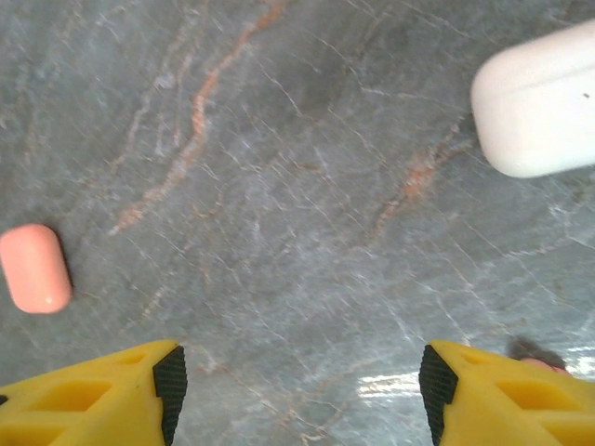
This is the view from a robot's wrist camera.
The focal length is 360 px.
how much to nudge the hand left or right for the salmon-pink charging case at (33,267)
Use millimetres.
171 mm left.
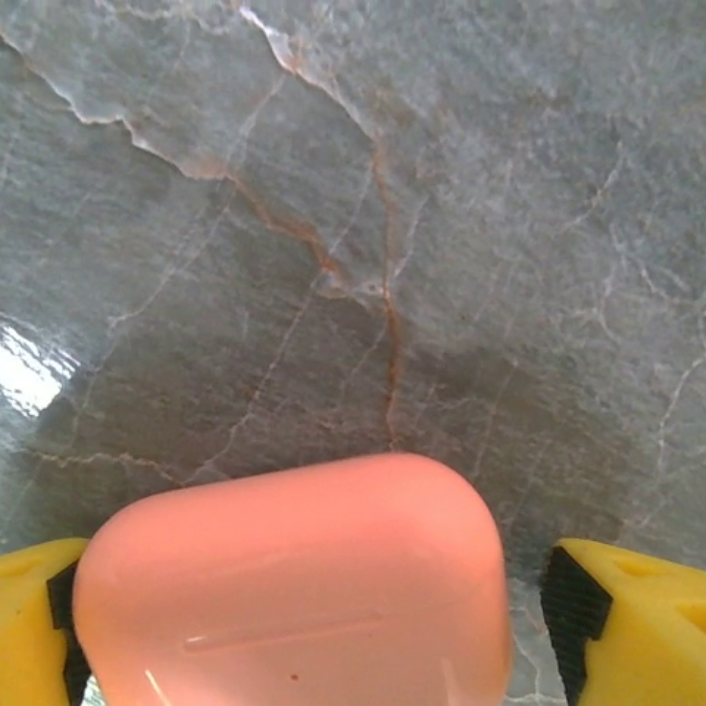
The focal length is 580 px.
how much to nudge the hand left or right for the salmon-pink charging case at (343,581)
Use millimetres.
2 mm right.
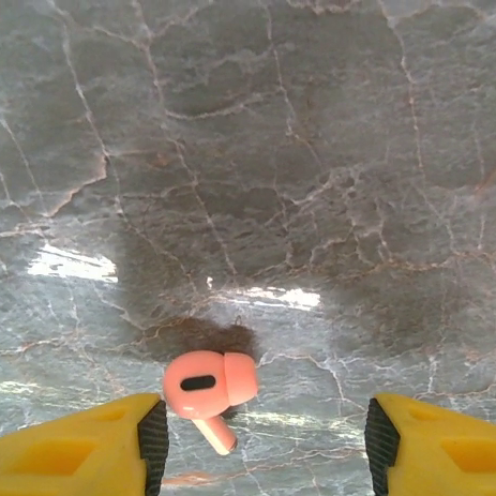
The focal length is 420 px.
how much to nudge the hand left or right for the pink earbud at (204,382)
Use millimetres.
14 mm left.
